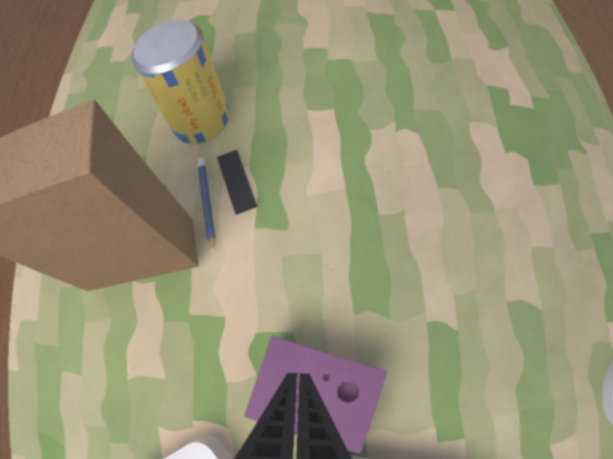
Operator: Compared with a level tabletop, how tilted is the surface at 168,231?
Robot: Approx. 90 degrees
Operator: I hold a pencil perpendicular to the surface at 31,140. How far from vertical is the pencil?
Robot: Approx. 0 degrees
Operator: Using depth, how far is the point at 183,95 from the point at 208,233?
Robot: Approx. 128 mm
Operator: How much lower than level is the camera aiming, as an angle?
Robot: Approx. 71 degrees
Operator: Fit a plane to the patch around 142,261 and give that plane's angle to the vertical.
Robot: Approx. 0 degrees
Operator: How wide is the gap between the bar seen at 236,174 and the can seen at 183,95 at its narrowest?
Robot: Approx. 24 mm
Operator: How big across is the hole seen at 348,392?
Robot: Approx. 16 mm
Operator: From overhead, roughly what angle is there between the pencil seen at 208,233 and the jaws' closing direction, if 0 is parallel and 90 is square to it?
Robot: Approx. 74 degrees
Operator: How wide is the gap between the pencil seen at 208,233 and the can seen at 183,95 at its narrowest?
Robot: Approx. 20 mm
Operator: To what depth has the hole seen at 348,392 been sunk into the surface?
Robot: Approx. 12 mm
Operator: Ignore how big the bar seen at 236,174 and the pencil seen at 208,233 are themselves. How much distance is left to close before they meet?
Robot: Approx. 13 mm
